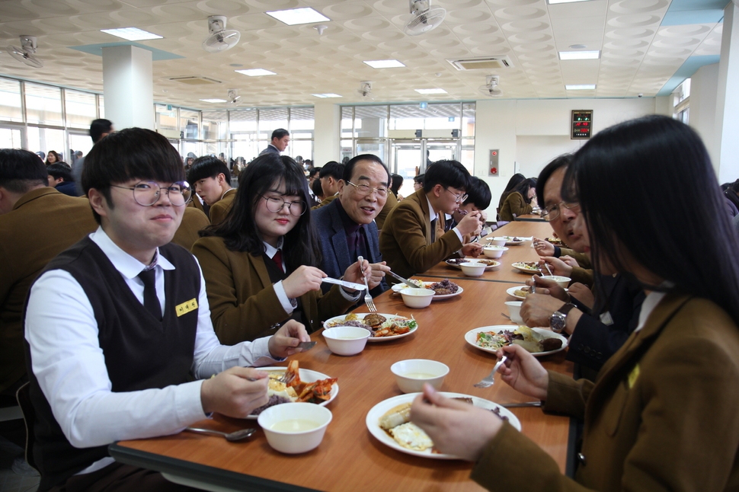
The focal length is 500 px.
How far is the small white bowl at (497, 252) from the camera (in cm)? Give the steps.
Opposite edges: (483, 247), (508, 248)
Actual size ≈ 18.8 cm
Size in pixels = √((508 - 483)² + (248 - 247)²) = 25 px
Depth = focal length · actual size / size in pixels = 500 · 18.8 / 25 = 376.0 cm
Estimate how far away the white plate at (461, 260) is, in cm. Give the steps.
Opposite edges: (445, 261), (499, 265)
Actual size ≈ 36.1 cm
Size in pixels = √((499 - 445)² + (265 - 261)²) = 54 px
Depth = focal length · actual size / size in pixels = 500 · 36.1 / 54 = 334.3 cm
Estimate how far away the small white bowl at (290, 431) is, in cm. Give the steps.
Opposite edges: (257, 419), (331, 419)
Actual size ≈ 15.4 cm
Size in pixels = 331 - 257 = 74 px
Depth = focal length · actual size / size in pixels = 500 · 15.4 / 74 = 104.1 cm
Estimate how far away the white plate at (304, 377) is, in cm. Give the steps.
Opposite edges: (246, 416), (334, 399)
Actual size ≈ 24.2 cm
Size in pixels = √((334 - 246)² + (416 - 399)²) = 90 px
Depth = focal length · actual size / size in pixels = 500 · 24.2 / 90 = 134.4 cm
